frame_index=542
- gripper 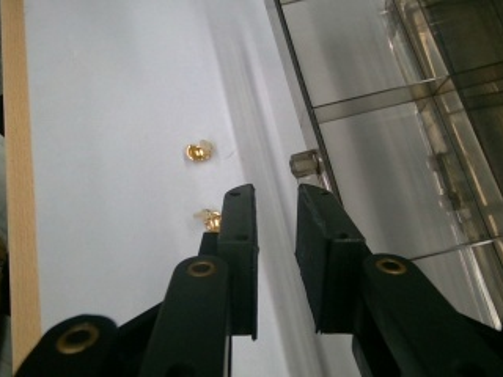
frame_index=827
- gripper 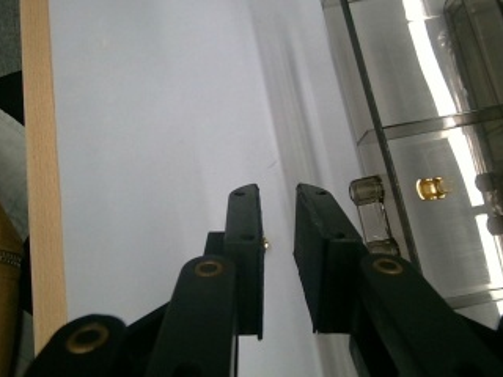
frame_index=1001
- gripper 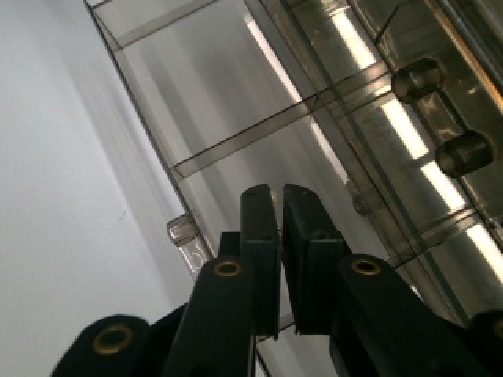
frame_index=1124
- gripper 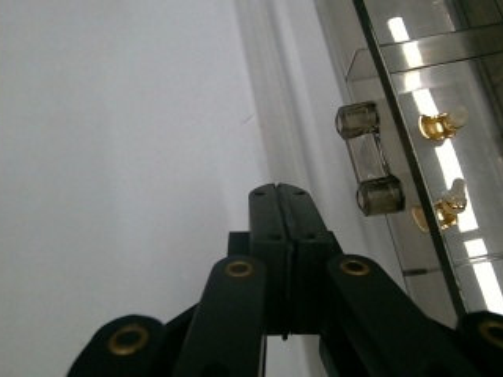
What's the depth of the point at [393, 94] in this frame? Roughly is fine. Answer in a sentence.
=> In this image, the depth of the point at [393, 94] is roughly 9 cm.
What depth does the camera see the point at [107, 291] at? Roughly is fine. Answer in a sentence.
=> Looking through the camera, the point at [107, 291] is about 13 cm away.
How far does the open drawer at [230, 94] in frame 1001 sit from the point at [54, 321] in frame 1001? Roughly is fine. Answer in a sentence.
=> The estimated distance from the open drawer at [230, 94] in frame 1001 to the point at [54, 321] in frame 1001 is 15 cm.
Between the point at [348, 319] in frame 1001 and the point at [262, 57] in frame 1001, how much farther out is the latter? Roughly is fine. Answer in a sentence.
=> The range offset of the point at [262, 57] in frame 1001 beyond the point at [348, 319] in frame 1001 is 13 cm.
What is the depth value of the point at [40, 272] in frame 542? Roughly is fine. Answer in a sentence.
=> The distance between the lens and the point at [40, 272] in frame 542 is 18 cm.
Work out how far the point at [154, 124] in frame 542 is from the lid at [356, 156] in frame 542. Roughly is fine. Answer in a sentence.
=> A string stretched from the point at [154, 124] in frame 542 to the lid at [356, 156] in frame 542 would measure 12 cm.
